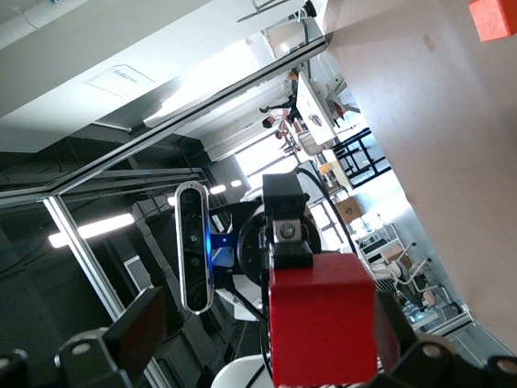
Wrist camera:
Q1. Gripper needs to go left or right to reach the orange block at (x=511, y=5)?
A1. right

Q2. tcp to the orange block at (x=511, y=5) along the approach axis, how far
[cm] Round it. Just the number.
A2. 21

